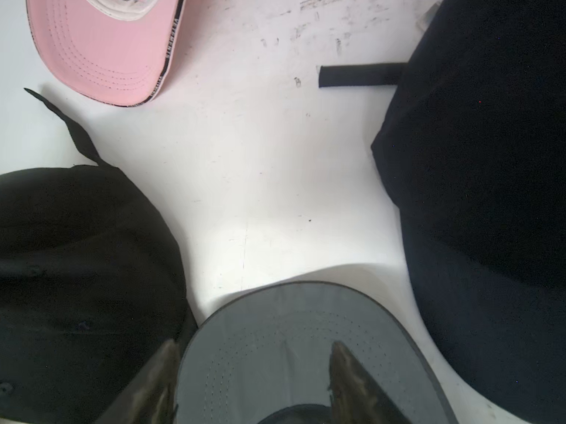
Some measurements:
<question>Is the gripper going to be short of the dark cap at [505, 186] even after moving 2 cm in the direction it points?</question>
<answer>Yes</answer>
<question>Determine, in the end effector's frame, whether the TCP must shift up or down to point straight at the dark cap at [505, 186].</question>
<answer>Up</answer>
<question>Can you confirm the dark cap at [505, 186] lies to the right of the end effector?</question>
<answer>Yes</answer>
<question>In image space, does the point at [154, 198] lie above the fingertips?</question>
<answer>Yes</answer>
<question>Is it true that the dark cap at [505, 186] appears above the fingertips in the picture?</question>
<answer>Yes</answer>
